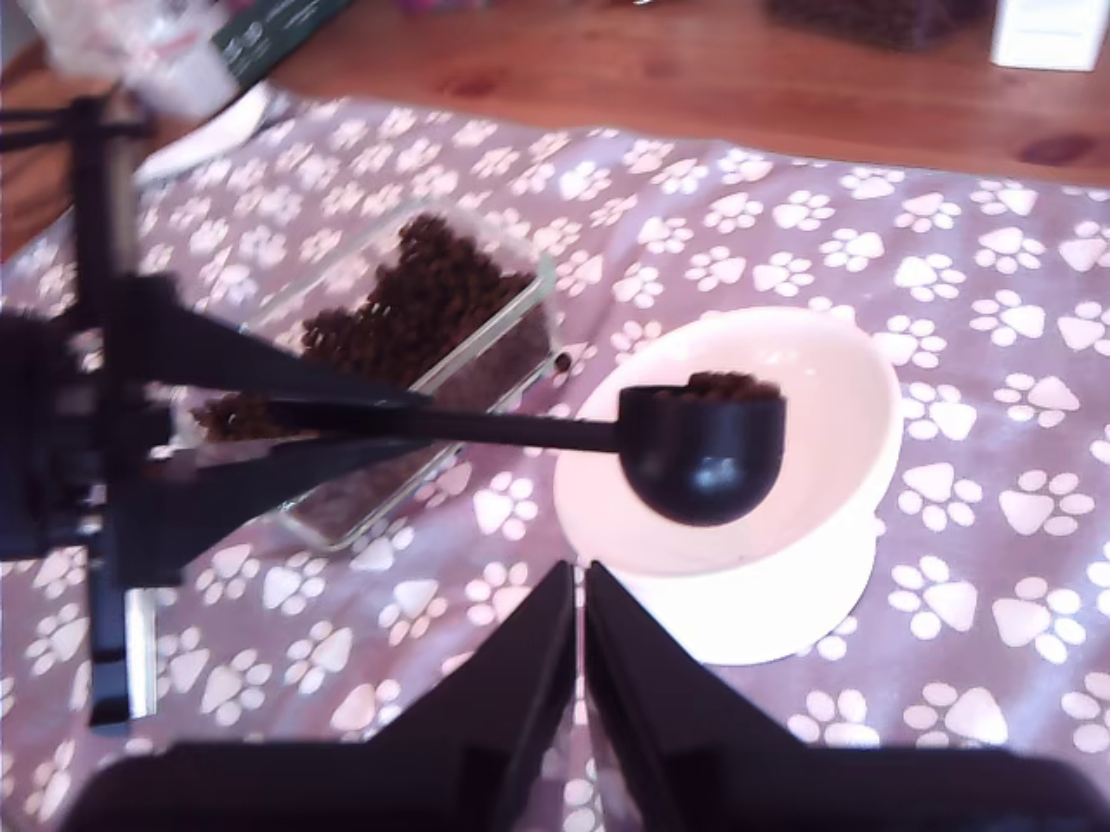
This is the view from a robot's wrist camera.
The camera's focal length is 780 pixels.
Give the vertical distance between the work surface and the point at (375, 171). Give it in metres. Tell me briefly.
It's 0.000 m up.
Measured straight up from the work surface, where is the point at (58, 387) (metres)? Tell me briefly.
Its height is 0.188 m.
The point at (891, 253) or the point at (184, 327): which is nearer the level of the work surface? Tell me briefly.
The point at (891, 253) is lower.
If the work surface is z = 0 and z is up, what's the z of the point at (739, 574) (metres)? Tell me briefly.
Its height is 0.076 m.
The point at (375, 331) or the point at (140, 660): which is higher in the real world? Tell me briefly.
The point at (140, 660) is higher.
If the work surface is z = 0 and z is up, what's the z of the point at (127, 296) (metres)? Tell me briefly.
Its height is 0.193 m.
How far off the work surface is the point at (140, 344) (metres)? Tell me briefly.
It's 0.184 m up.
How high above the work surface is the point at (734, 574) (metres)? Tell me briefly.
Its height is 0.076 m.
